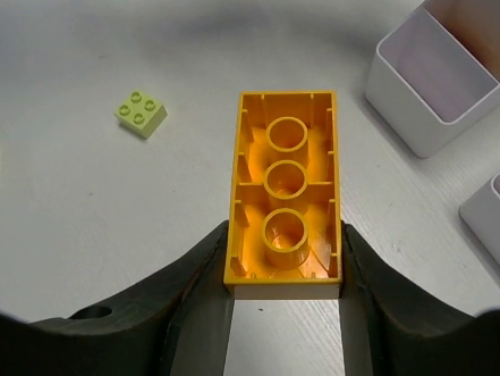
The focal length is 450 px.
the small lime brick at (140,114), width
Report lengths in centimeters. approx. 3.5cm
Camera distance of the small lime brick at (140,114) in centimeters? approx. 39.5cm
